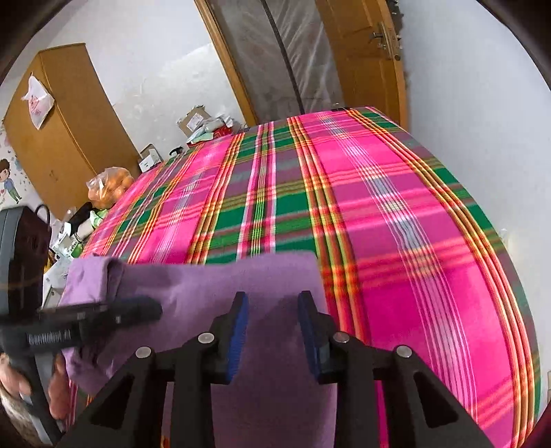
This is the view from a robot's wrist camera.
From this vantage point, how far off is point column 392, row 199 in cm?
approximately 19.3 cm

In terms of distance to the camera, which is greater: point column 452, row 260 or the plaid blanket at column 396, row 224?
the plaid blanket at column 396, row 224

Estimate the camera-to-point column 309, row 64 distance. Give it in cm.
approximately 126.2 cm

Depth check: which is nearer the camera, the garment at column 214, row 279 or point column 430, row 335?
point column 430, row 335

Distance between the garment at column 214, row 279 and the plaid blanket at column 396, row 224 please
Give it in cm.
approximately 16.7 cm

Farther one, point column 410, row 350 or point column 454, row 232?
point column 454, row 232

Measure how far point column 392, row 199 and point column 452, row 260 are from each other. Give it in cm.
approximately 9.1 cm

